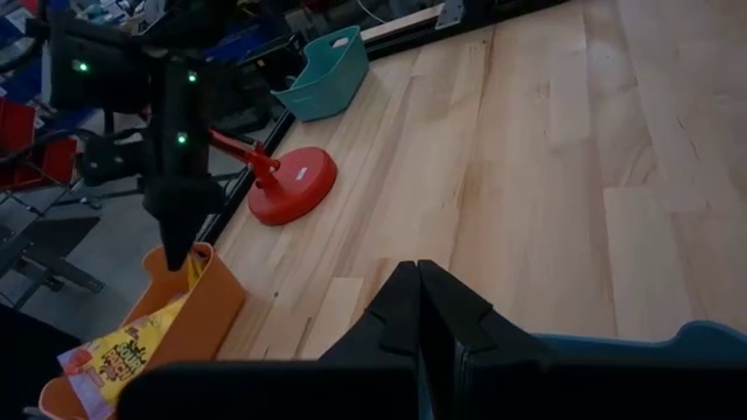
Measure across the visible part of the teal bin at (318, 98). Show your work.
Real size ≈ 20.9 cm
Opposite edges: (296, 117), (360, 30)
Apparent size = √((360 - 296)² + (117 - 30)²) = 108 px
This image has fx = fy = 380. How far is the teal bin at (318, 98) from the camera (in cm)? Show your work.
Distance from the camera = focal length × real size / apparent size = 380 × 20.9 / 108 = 73.5 cm
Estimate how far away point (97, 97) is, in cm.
31.7
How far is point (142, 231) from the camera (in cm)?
271.2
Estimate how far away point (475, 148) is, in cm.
47.8
